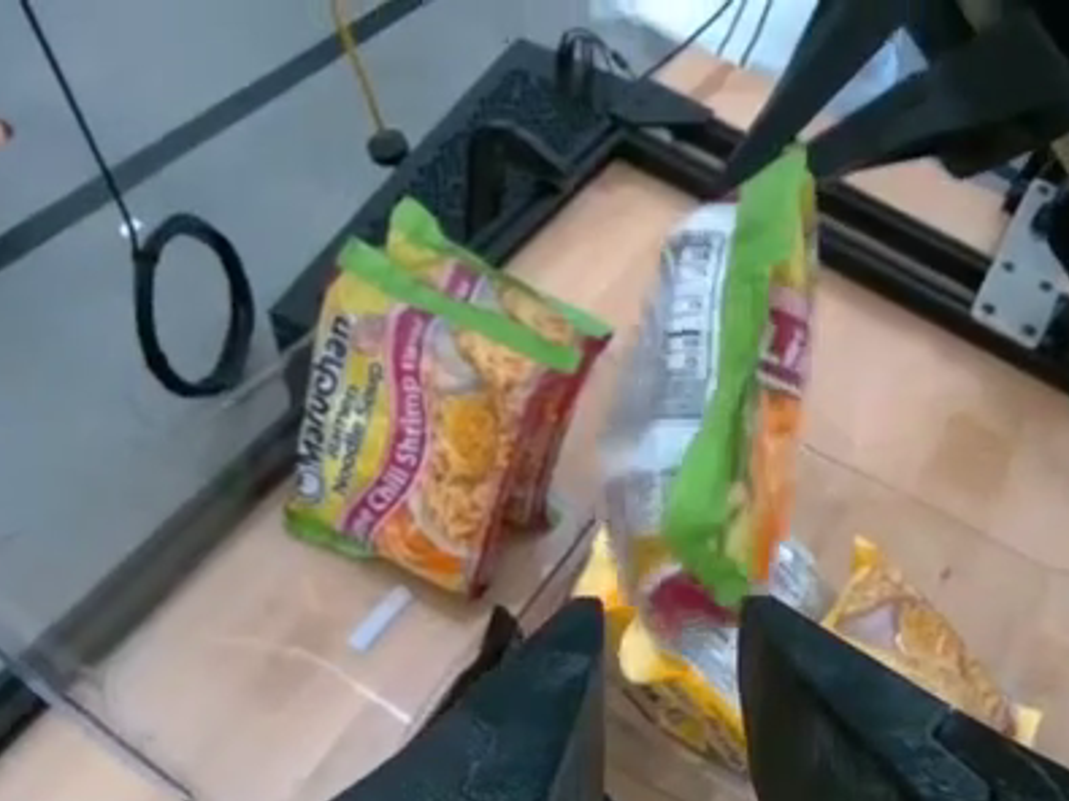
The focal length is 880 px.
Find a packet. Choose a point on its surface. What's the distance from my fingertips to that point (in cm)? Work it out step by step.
Where the fingertips would meet: pixel (683, 648), depth ≈ 11.0 cm
Packet: pixel (428, 369), depth ≈ 38.6 cm
Forward = object depth − fingertip depth = 38.6 − 11.0 = 27.6 cm
Right of the fingertips ≈ -8.6 cm
Down from the fingertips ≈ -7.5 cm
Distance = √(forward² + right² + down²) = √(27.6² + (-8.6)² + (-7.5)²) = 29.9 cm
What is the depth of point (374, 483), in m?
0.410
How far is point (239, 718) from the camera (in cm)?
39.6
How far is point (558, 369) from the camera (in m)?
0.379
